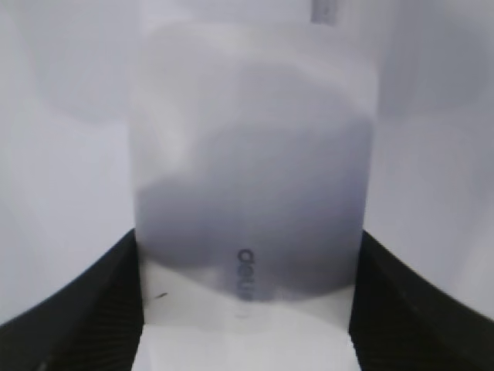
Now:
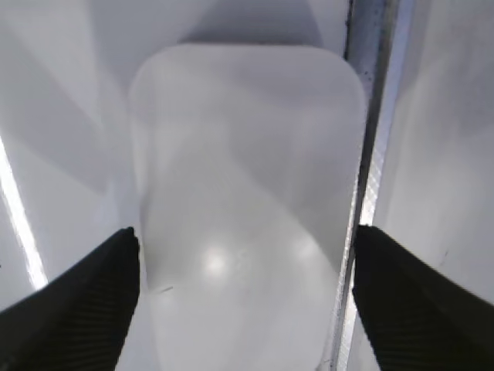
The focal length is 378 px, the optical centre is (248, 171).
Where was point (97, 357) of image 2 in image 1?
on the gripper
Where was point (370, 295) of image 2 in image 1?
on the gripper
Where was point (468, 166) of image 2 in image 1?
[367, 205]
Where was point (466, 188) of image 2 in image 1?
[369, 218]
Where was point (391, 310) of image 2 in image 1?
on the gripper
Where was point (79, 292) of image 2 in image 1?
on the gripper
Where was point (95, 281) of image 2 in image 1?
on the gripper
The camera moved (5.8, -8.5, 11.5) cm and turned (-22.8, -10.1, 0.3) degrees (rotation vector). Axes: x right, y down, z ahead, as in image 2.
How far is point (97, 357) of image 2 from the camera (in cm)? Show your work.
Match in image 1: it moves with the camera, so can't triangulate
Depth ≈ 9.0 cm
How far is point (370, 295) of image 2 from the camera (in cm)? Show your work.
Match in image 1: it moves with the camera, so can't triangulate
Depth ≈ 10.6 cm
